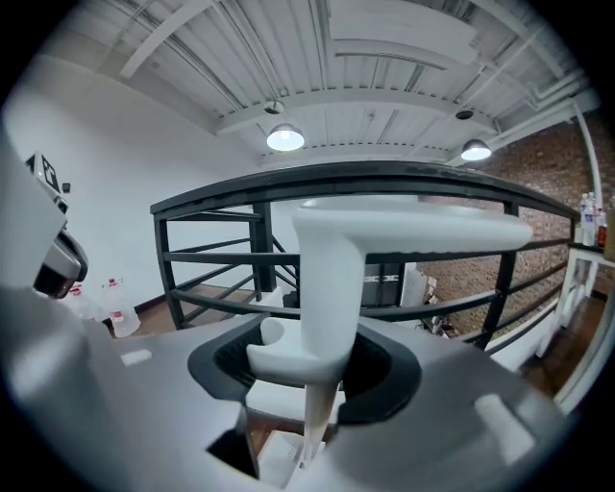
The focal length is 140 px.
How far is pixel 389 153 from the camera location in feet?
10.836

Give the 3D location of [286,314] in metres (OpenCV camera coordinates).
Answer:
(-0.051, 0.215, 0.401)

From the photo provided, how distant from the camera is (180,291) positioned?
0.512m

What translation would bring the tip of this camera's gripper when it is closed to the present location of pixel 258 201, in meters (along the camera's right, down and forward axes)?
(-0.120, -0.166, 0.276)

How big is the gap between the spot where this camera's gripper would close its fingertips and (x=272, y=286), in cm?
162.2

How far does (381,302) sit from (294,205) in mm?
5850

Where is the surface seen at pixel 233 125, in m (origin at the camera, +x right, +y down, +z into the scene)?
(-1.267, -2.089, 2.026)

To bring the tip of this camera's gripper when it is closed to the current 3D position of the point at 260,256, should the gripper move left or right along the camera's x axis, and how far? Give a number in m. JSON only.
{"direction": "left", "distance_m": 0.113}

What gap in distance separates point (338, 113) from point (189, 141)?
273.1 centimetres

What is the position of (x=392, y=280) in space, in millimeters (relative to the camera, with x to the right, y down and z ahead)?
(3919, 1685, 5743)

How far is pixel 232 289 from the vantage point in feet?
3.357

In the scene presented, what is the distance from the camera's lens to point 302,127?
2.736m

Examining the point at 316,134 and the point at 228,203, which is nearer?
the point at 228,203

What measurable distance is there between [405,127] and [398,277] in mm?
5647

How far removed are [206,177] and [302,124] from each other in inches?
88.50

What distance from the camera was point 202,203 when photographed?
1.358 ft

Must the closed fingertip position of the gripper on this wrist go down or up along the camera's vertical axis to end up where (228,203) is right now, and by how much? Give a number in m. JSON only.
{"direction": "up", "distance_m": 0.169}

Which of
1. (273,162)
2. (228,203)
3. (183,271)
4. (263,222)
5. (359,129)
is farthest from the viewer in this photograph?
(273,162)

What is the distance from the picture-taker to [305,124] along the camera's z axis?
8.673 ft

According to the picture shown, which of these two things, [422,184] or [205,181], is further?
[205,181]

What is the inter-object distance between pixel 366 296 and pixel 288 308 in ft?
22.016

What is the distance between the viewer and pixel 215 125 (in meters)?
2.062

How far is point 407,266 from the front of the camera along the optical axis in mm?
5454

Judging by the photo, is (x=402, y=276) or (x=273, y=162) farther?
(x=402, y=276)

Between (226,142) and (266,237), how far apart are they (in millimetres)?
2528

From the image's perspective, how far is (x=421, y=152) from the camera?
311.3 centimetres

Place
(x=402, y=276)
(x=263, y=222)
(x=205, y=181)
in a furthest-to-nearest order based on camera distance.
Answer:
(x=402, y=276)
(x=205, y=181)
(x=263, y=222)
